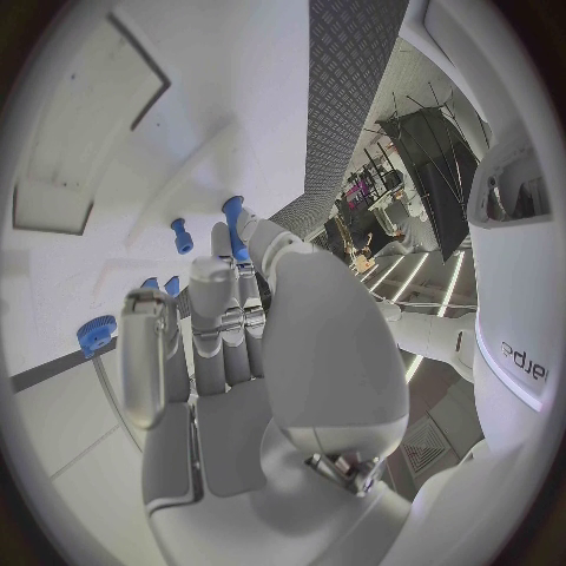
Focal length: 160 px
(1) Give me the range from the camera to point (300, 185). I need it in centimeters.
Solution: 20.0 cm.
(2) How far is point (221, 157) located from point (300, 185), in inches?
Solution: 5.4 in.
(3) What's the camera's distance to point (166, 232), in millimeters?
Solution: 109 mm.
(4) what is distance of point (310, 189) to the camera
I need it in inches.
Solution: 9.2 in.
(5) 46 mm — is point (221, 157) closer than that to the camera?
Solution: No.
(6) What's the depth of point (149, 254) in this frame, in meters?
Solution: 0.113 m.
